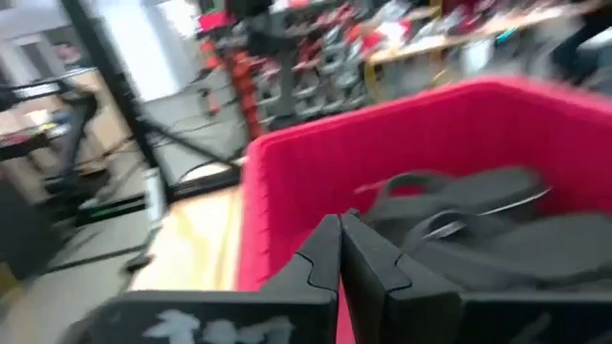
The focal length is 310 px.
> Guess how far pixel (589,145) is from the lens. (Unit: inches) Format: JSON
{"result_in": 14.3}
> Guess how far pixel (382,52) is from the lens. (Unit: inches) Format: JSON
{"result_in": 93.6}
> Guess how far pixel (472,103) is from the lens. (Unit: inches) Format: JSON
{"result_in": 20.3}
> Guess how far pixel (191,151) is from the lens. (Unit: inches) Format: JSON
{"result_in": 30.3}
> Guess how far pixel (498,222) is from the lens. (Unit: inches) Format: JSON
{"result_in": 13.6}
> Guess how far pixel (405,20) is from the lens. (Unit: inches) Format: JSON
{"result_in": 104.5}
